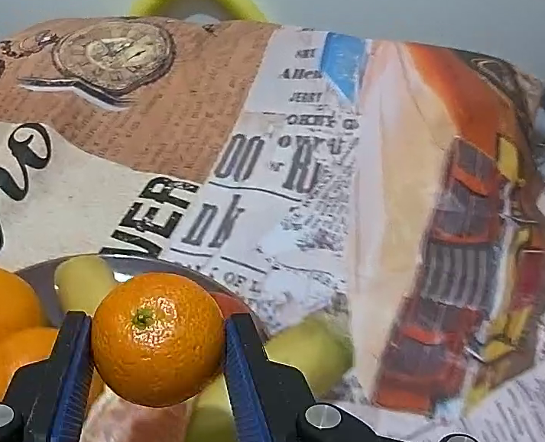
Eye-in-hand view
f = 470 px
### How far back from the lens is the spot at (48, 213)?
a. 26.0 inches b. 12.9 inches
b

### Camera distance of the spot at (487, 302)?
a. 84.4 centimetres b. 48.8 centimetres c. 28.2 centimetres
c

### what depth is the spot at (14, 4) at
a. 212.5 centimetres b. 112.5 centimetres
b

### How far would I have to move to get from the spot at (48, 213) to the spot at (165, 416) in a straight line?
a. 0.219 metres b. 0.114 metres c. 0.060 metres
a

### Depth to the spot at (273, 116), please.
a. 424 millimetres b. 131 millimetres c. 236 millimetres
a

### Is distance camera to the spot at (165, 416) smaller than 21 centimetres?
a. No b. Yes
b

